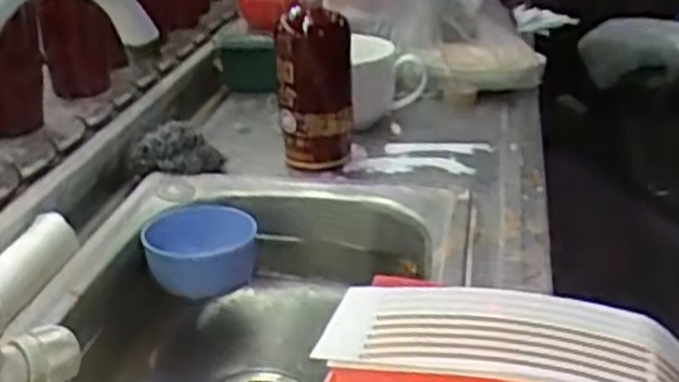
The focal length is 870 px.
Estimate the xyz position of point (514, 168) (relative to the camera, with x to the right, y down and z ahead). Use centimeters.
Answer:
(20.3, -2.6, 101.2)

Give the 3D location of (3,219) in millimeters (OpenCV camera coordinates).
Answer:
(-303, 26, 776)

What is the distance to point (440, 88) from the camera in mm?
1161

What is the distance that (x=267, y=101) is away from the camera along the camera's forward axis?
44.18 inches

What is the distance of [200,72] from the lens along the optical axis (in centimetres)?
127.9

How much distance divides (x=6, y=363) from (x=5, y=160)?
1.357ft

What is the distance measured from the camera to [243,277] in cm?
85.0

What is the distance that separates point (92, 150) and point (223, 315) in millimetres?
246

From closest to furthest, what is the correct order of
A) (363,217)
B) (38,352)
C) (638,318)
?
(38,352) → (638,318) → (363,217)

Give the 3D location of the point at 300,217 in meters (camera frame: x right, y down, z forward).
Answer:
(-0.041, 0.028, 0.917)

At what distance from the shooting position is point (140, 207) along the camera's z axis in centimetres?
92.6

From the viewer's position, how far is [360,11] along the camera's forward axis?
1.345m

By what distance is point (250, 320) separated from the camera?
34.07 inches

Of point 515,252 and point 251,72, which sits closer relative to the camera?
point 515,252

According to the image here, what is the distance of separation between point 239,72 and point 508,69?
0.378m

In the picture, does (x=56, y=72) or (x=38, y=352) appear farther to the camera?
(x=56, y=72)

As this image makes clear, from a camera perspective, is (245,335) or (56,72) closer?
(245,335)

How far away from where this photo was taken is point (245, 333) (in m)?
0.861

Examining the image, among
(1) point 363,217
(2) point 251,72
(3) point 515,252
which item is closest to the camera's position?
(3) point 515,252

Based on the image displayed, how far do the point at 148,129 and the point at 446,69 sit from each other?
16.19 inches

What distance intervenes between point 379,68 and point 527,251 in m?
0.387

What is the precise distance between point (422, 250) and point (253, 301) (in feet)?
0.583

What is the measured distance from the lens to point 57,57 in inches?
42.43
